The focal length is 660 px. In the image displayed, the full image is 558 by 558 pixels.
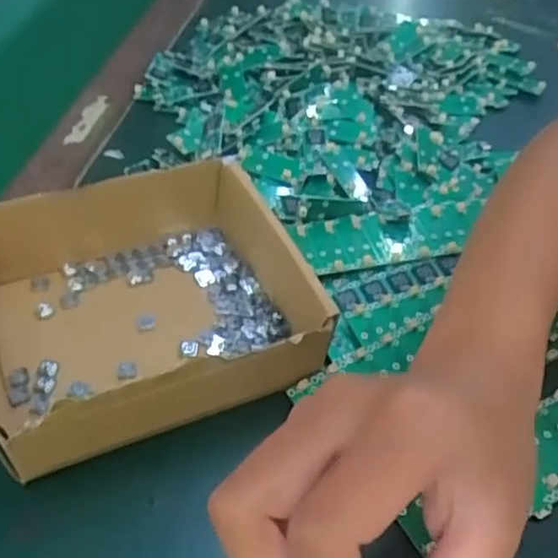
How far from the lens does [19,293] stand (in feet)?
1.26

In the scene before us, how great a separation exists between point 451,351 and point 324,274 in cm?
16.3

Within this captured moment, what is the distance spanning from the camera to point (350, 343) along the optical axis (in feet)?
1.21

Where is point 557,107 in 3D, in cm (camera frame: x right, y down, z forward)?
(24.8, -15.2, 58.7)

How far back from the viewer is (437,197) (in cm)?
45.8

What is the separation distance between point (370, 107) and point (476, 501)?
1.249 feet

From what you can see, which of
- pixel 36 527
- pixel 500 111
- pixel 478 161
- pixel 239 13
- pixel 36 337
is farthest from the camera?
pixel 239 13

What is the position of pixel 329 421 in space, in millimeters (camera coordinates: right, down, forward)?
(14, 40, 183)

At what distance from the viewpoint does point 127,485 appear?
1.026 ft

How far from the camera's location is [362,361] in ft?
1.15

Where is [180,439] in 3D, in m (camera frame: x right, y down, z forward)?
(-0.049, 0.080, 0.325)

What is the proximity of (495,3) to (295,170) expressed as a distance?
0.38 m

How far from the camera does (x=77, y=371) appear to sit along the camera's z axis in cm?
34.9

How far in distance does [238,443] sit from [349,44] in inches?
15.24

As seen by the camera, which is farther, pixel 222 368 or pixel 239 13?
pixel 239 13

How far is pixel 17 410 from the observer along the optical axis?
33.3 cm

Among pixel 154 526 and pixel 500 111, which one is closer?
pixel 154 526

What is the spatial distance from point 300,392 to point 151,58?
1.141ft

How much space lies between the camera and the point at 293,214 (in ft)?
1.43

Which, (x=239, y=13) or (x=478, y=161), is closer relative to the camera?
(x=478, y=161)

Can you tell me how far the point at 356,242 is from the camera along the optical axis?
421 mm

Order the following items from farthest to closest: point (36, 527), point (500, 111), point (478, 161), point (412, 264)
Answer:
point (500, 111) → point (478, 161) → point (412, 264) → point (36, 527)

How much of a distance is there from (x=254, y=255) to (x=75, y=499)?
168 mm
